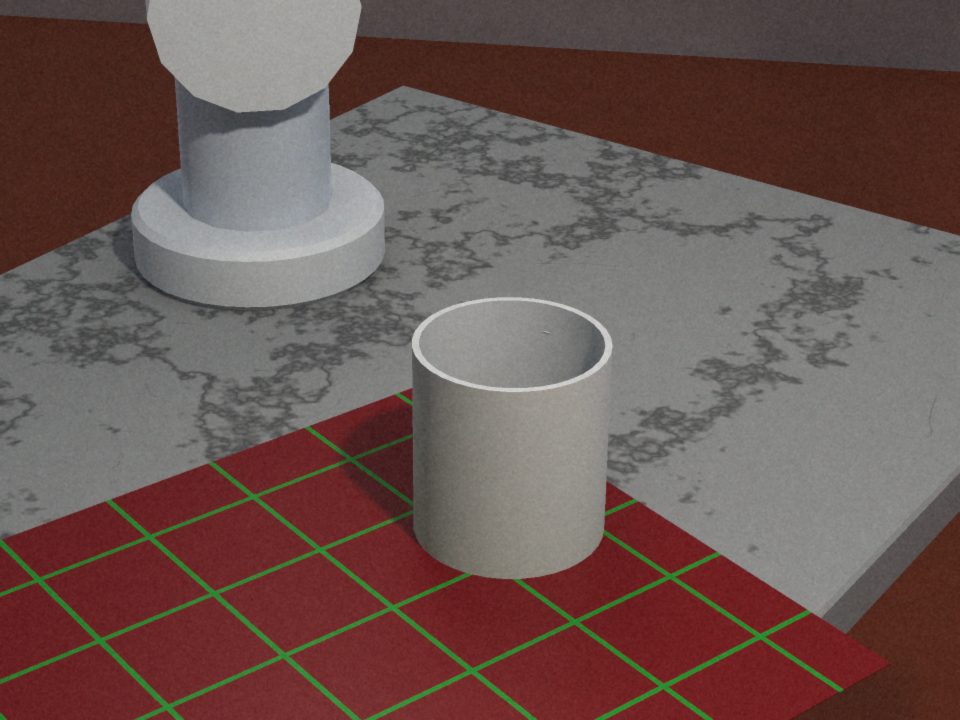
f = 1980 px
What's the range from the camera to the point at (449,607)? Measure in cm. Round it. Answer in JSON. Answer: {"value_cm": 83}
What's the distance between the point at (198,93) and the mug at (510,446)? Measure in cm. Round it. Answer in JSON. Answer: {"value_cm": 30}
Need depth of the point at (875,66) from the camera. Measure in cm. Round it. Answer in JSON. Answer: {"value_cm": 402}
